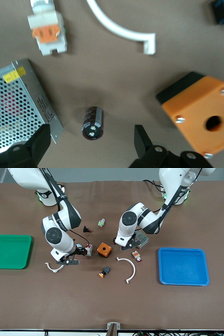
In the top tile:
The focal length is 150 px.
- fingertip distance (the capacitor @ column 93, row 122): 32 mm
